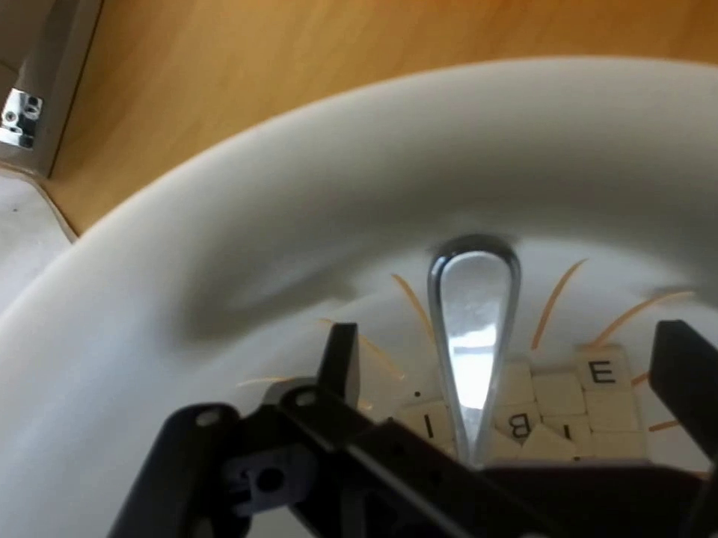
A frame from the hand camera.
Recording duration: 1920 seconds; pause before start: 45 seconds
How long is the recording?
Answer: The recording is 1920 seconds long.
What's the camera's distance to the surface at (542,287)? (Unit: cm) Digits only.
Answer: 18.9
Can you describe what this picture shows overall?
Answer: A black gripper reaches into a large white dish that sits on a wooden surface. Inside the dish are a shiny metal utensil handle and a group of small cream tiles, some with letters on them. Part of a grey object with a metal fitting shows in the upper left corner.
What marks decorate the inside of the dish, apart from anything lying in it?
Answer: Thin, curved orange-yellow lines
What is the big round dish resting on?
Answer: A wooden surface
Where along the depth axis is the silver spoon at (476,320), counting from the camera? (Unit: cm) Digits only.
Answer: 14.5
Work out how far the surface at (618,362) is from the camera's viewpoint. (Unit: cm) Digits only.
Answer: 20.5
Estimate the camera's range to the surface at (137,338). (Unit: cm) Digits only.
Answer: 11.5
